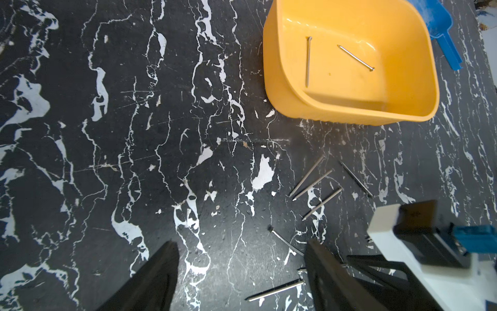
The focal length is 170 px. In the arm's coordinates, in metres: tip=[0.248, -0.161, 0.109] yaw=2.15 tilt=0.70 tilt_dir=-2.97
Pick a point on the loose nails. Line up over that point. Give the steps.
Loose nails: pixel (314, 184)
Where the gripper would land: (214, 217)
Gap right in the image ≈ 0.129 m
Gap up in the image ≈ 0.031 m
Image right, in the arm's axes = (cos(yaw), sin(yaw)) = (cos(2.15), sin(2.15)) = (-0.547, 0.837)
Image up, in the arm's axes = (-sin(yaw), cos(yaw)) = (-0.837, -0.547)
Move = gap right × image right + gap up × image up = 0.129 × (-0.547, 0.837) + 0.031 × (-0.837, -0.547) = (-0.097, 0.091) m
Goal = tip + move = (0.248, -0.161) + (-0.097, 0.091) = (0.151, -0.070) m
Distance to move = √((-0.097)² + 0.091²) = 0.133 m
Lined up before moving (within 0.02 m)? 0.133 ≥ 0.02, so no
